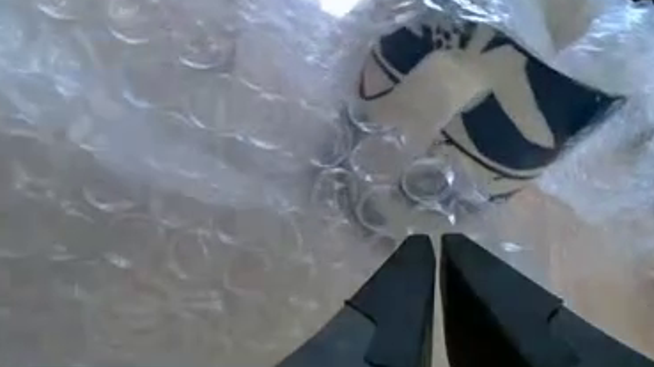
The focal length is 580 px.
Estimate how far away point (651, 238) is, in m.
0.349
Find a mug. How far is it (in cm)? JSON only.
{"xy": [481, 107], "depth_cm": 18.1}
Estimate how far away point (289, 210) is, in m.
0.224
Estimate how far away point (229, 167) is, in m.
0.222
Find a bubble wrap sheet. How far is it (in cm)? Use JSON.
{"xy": [84, 137], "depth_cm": 19.9}
